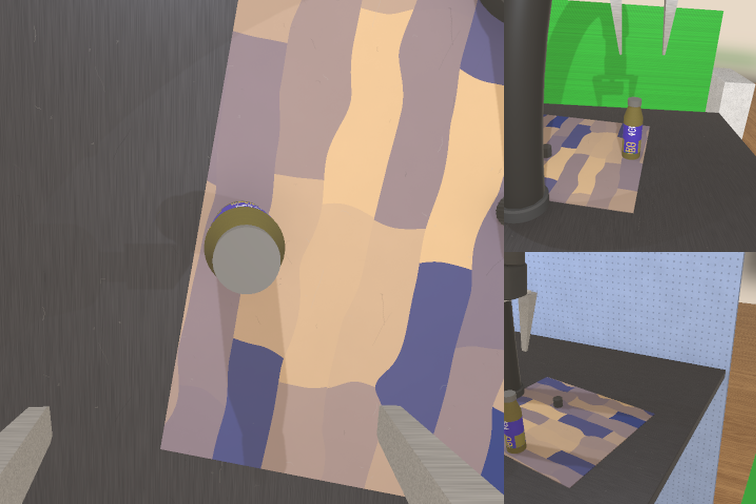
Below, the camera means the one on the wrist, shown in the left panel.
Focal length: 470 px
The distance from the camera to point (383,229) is 348 millimetres.
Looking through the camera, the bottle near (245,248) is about 207 millimetres away.
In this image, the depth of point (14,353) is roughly 352 millimetres.
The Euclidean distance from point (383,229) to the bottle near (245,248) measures 171 millimetres.
